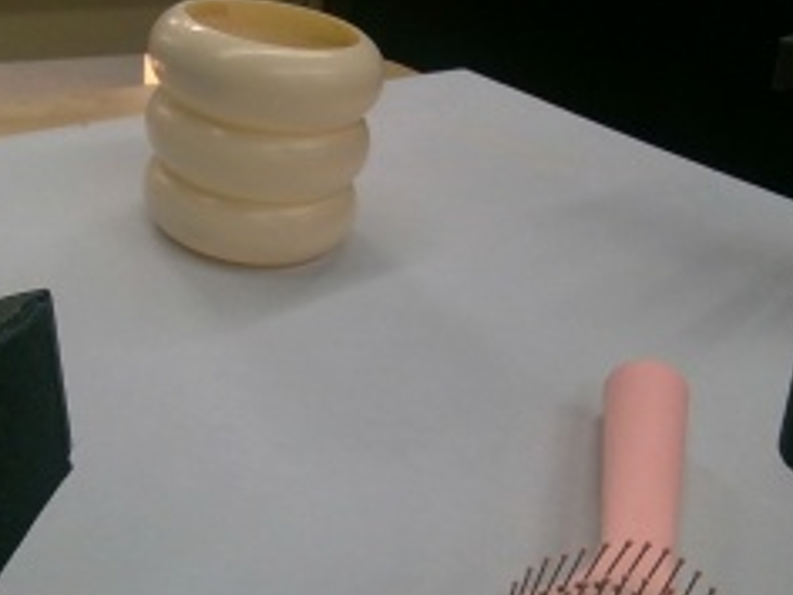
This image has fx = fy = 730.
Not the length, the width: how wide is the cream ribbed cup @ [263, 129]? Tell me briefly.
About 95 millimetres.
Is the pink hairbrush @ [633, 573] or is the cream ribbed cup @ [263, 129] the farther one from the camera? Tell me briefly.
The cream ribbed cup, I'd say.
